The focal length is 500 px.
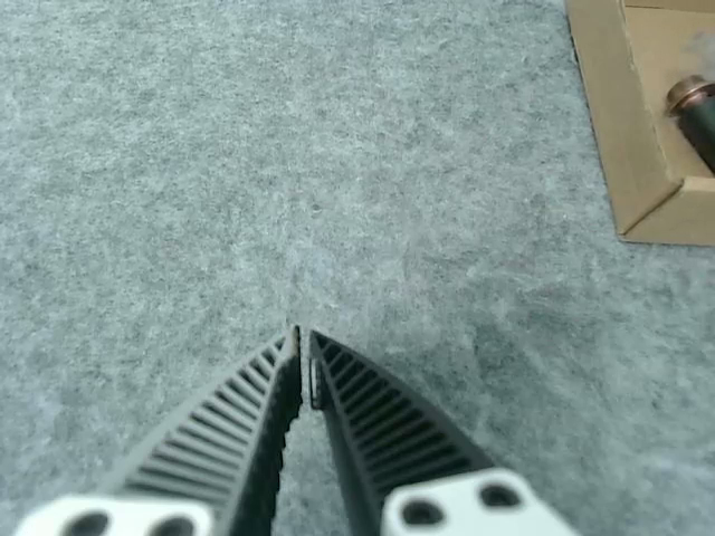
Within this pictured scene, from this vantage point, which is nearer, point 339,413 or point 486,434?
point 339,413

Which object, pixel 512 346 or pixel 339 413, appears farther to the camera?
pixel 512 346

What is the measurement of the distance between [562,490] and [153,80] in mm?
225

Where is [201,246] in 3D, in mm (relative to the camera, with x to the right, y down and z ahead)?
(-57, -9, 186)

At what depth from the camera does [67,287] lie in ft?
0.586

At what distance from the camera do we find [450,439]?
8.7cm

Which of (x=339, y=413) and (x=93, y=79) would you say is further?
(x=93, y=79)

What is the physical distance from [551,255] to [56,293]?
0.180m

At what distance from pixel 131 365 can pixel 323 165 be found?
0.104m

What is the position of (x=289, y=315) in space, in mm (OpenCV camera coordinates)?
(-24, 16, 180)

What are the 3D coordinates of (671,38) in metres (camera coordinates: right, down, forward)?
(0.154, -0.114, 0.245)

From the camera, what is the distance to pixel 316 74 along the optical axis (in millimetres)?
226

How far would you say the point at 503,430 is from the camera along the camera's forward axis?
16.6 cm

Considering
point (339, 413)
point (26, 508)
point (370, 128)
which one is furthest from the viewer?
point (370, 128)

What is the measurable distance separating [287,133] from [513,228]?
0.100m

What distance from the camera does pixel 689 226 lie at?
0.604 ft

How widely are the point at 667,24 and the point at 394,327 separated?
0.696 ft

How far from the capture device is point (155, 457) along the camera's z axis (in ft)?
0.275

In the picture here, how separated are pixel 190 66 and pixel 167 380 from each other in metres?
0.140

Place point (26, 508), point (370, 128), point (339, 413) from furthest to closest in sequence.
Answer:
point (370, 128), point (26, 508), point (339, 413)

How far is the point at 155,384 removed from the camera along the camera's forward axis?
16.7 cm

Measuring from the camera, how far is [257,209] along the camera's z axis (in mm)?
193

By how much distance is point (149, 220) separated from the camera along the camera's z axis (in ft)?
0.623
